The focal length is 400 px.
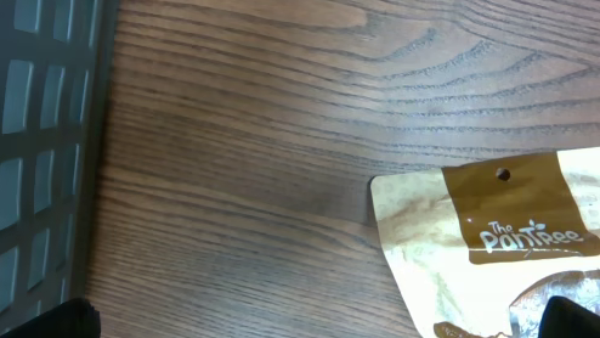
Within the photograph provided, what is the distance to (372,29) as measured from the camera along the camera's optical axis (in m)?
0.226

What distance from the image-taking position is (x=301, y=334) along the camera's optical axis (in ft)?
0.845

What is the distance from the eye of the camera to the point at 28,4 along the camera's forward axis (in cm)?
14.3

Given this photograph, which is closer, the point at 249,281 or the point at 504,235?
the point at 504,235

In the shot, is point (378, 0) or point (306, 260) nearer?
point (378, 0)

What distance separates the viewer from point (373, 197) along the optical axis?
0.782 ft

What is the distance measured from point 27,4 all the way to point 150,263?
0.164 m

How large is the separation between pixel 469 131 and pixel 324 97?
3.47 inches

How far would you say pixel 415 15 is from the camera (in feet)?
0.734

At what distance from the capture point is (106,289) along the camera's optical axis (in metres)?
0.260

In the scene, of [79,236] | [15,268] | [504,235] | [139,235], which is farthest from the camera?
[139,235]

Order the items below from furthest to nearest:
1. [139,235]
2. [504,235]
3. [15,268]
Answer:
[139,235] > [504,235] > [15,268]

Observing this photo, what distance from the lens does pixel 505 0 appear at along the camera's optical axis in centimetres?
22.0

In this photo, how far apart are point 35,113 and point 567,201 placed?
0.875 ft

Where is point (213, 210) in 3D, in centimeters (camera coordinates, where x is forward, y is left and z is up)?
(24.8, 5.4, -2.6)

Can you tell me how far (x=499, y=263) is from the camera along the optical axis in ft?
0.670

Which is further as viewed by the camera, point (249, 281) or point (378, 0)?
point (249, 281)

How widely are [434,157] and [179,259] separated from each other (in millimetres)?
172

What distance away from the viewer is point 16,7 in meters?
0.137

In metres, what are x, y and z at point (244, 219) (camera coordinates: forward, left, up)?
(0.247, 0.034, -0.032)

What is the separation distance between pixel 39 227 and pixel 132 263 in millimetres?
87

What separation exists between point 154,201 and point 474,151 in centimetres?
19.8

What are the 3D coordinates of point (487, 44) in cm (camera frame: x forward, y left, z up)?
(22.4, -10.7, 7.1)
